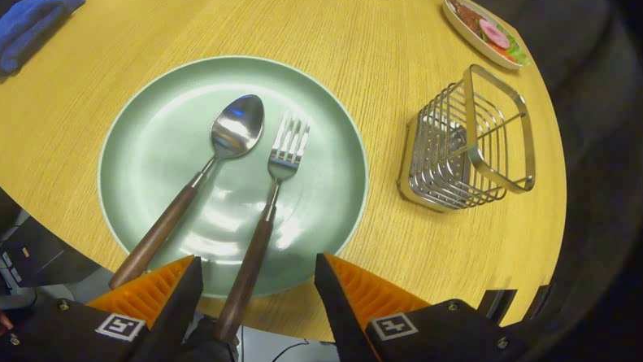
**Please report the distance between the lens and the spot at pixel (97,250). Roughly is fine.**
0.16 meters

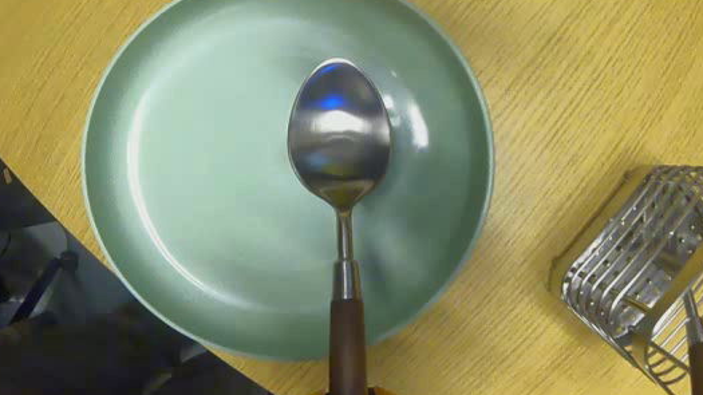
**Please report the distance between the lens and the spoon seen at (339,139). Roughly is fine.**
0.18 meters

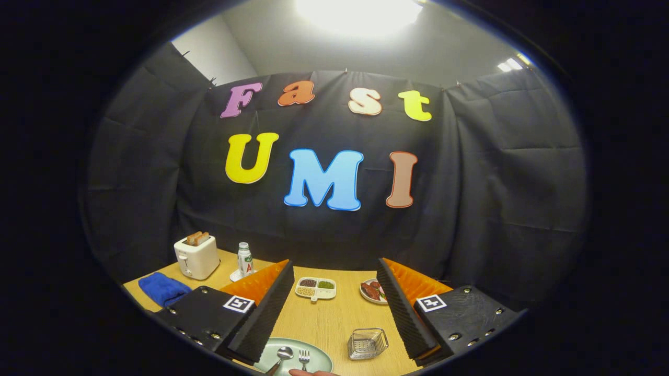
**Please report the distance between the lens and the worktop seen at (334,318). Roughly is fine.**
0.40 meters

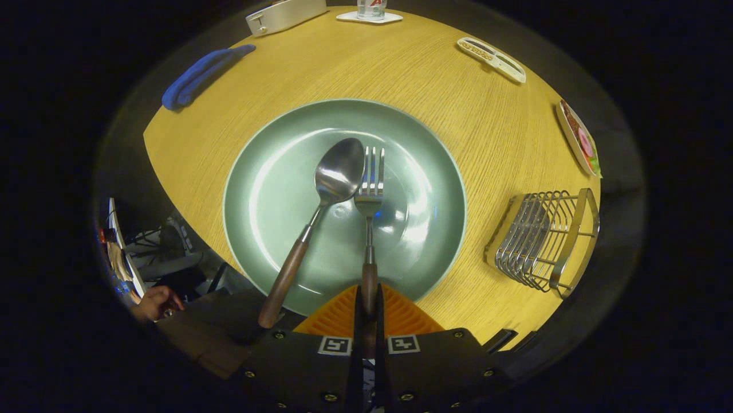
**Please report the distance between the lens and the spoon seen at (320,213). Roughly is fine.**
0.15 meters

